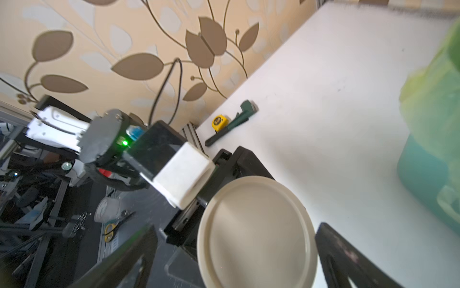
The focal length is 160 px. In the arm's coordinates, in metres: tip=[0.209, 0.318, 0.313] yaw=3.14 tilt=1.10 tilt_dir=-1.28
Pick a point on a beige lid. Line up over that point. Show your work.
Beige lid: pixel (256, 246)
Going straight down, the gripper lands at: (250, 235)
Gap right in the image ≈ 0.003 m
Gap up in the image ≈ -0.006 m
Image right, in the arm's axes = (cos(yaw), sin(yaw)) = (cos(3.14), sin(3.14)) = (-1.000, 0.002)
Image up, in the arm's axes = (-sin(yaw), cos(yaw)) = (-0.002, -1.000)
Move = gap right × image right + gap up × image up = 0.003 × (-1.000, 0.002) + (-0.006) × (-0.002, -1.000) = (-0.003, 0.006) m
Target = tip + move = (0.209, 0.318) + (-0.003, 0.006) = (0.206, 0.324) m
Length of the move = √((-0.003)² + 0.006²) = 0.007 m
Lined up before the move (within 0.02 m)? 0.007 < 0.02, so yes
